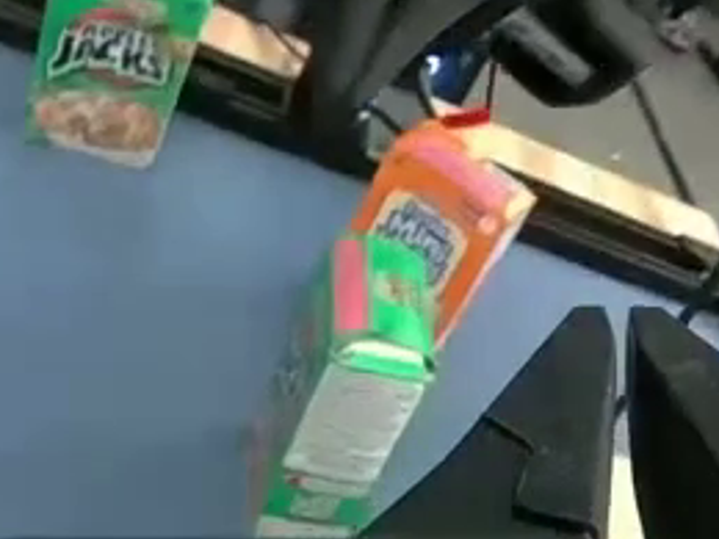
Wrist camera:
Operator: Check if point <430, 26> is closer to camera than point <687, 211>.
Robot: Yes
Operator: What's the depth of point <551, 261> in this frame (millimeters)?
Robot: The camera is 680 mm from point <551, 261>.
Operator: Quick sanity check: point <454, 501> more than 140 mm out from the camera?
Robot: No
